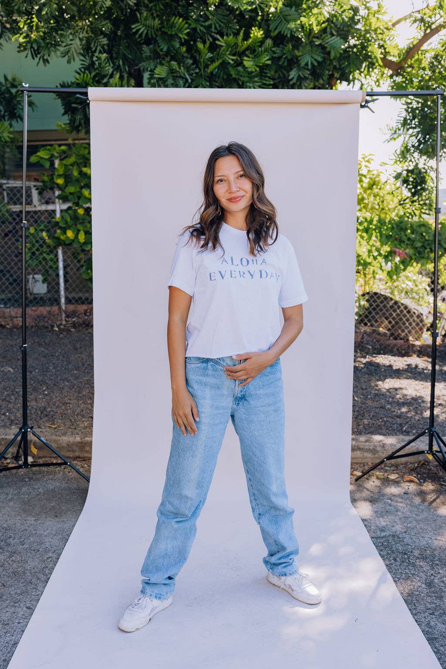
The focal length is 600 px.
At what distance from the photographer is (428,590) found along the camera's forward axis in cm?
251

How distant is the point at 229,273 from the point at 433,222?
424 cm

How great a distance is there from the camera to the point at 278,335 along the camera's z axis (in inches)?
90.0

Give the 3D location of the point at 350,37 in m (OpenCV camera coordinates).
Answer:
(1.06, -2.47, 4.98)

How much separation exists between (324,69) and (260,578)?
413cm

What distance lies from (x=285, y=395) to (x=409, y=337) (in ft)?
12.0

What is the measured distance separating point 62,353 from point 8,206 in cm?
178

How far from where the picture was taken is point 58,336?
6.71 m

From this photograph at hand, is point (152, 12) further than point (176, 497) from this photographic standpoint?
Yes

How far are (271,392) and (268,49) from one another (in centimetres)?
360

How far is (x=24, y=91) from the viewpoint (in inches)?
128

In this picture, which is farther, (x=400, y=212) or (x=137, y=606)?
(x=400, y=212)

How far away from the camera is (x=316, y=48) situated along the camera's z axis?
4824mm

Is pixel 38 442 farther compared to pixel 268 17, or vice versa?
pixel 268 17

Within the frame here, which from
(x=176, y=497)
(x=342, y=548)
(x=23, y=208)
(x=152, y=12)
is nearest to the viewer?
(x=176, y=497)

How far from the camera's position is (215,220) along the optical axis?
7.17 ft

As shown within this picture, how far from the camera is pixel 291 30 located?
4.63 m

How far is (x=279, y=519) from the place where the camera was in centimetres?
238

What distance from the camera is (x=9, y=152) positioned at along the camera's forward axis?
7.08 meters

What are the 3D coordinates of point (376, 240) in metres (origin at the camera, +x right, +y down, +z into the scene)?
(1.54, -0.93, 5.96)

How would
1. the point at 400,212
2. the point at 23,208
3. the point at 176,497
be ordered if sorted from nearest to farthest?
the point at 176,497, the point at 23,208, the point at 400,212

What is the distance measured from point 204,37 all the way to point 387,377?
131 inches

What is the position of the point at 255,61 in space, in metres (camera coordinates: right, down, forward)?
(0.25, -2.17, 4.75)
